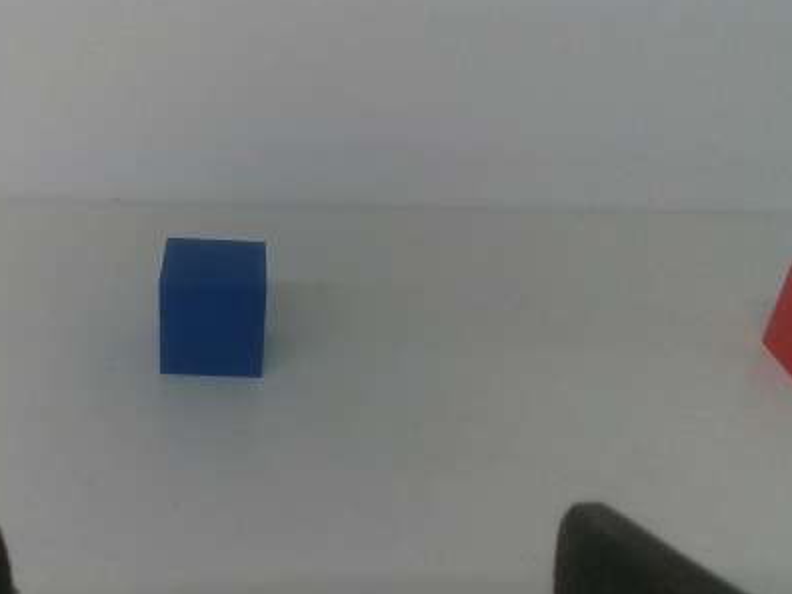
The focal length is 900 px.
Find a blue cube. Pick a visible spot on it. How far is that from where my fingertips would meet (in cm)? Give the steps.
Where the fingertips would meet: at (293, 586), depth ~ 11.9 cm
Blue cube: at (213, 287), depth ~ 40.9 cm
Ahead = object depth - fingertip depth = 40.9 - 11.9 = 29.0 cm
Right of the fingertips ~ -2.7 cm
Down from the fingertips ~ -6.0 cm
Straight-line distance = sqrt(ahead**2 + right**2 + down**2) = sqrt(29.0**2 + (-2.7)**2 + (-6.0)**2) = 29.7 cm
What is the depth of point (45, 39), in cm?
56.0
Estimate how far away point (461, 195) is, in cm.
62.8
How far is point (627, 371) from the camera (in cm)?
46.4
